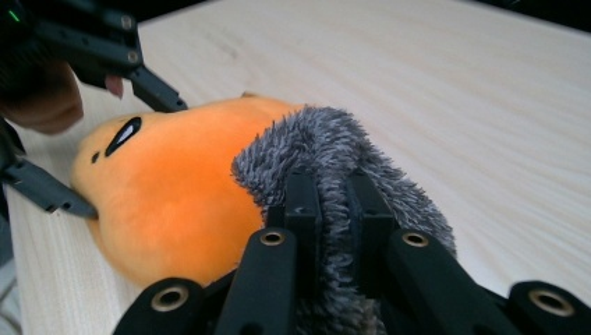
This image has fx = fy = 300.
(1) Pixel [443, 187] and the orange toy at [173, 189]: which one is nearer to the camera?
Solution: It looks like the orange toy at [173, 189] is nearer.
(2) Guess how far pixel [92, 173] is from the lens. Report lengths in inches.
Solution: Its depth is about 5.8 in.
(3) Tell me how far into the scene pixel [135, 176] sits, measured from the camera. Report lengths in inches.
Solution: Estimated at 5.3 in.
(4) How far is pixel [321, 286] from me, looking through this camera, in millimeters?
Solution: Estimated at 78 mm.
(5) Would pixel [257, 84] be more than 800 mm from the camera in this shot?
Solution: No
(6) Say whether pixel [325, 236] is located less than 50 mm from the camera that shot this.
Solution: No
